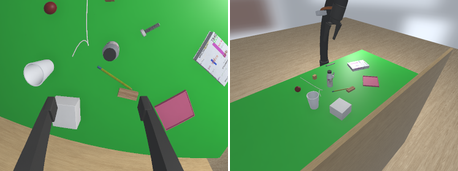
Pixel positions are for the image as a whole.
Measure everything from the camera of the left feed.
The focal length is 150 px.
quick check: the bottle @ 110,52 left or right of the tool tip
right
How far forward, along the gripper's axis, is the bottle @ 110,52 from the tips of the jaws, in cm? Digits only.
21.4
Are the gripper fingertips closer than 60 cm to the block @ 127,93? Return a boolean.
True
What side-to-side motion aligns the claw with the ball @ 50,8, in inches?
5.5 to the left
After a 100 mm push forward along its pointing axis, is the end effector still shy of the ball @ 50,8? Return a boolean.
True
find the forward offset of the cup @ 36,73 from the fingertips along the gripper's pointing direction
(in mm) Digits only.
309
